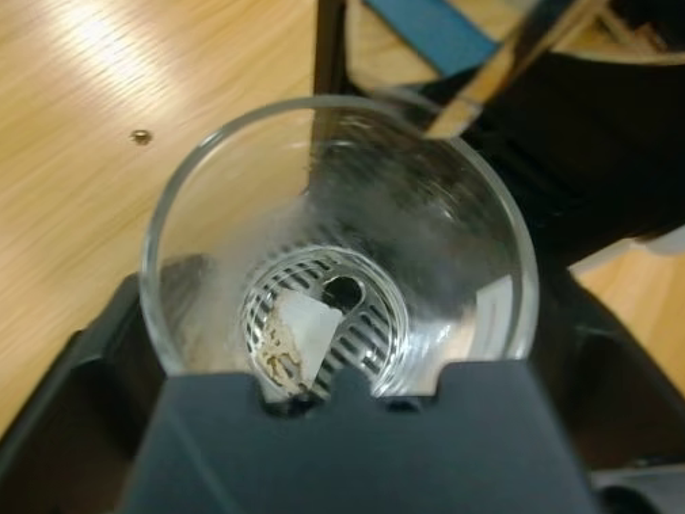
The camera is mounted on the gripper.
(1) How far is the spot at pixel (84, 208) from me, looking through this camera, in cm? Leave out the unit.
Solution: 18.2
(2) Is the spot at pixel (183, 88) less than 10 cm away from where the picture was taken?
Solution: No
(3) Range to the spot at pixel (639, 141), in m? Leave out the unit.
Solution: 0.066
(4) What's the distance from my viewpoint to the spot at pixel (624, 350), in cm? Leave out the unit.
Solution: 7.2
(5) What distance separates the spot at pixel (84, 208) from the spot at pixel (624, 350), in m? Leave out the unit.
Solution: 0.204
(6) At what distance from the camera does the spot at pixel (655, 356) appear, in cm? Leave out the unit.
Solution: 19.6
